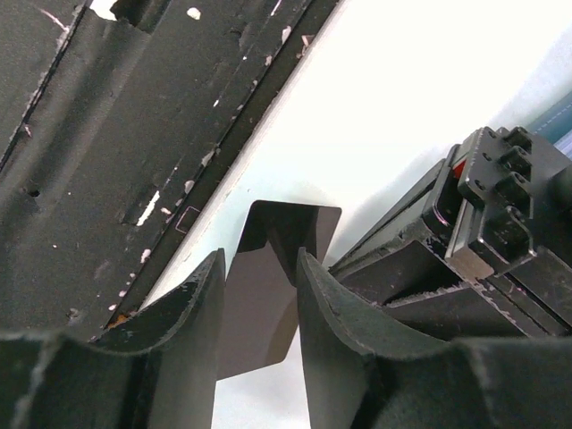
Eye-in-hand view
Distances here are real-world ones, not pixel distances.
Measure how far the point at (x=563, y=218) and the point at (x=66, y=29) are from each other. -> 153 millimetres.
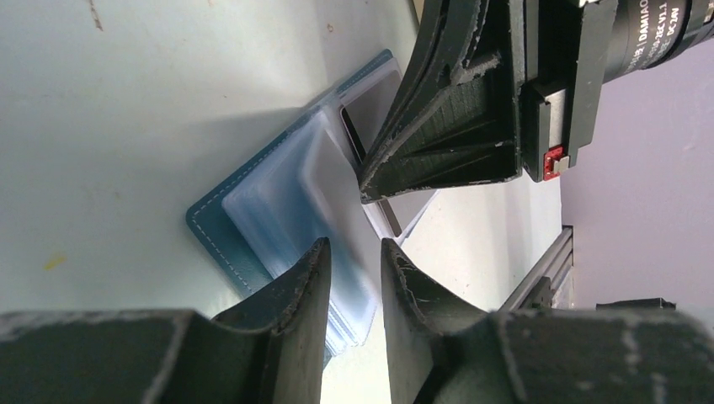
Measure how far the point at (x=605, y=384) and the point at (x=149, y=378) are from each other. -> 38 millimetres.
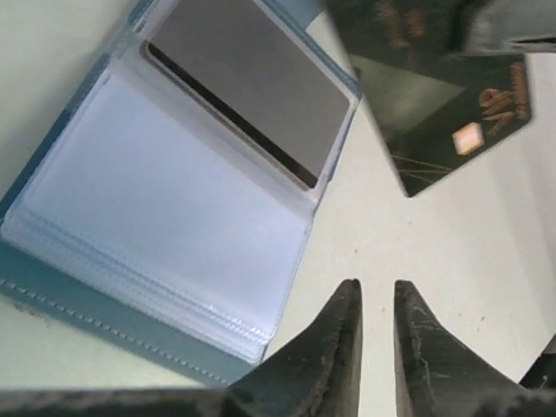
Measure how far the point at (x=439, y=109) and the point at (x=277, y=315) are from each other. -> 99 millimetres.
